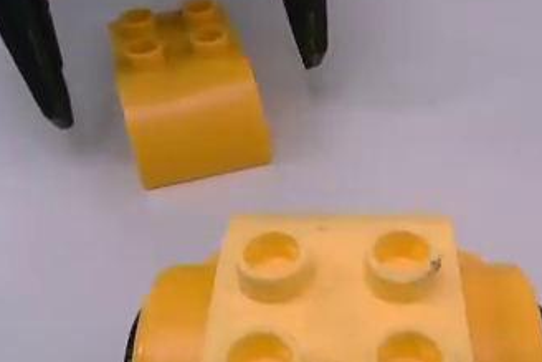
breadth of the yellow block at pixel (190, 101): 3.1 cm.
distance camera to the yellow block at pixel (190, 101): 15.2 cm.
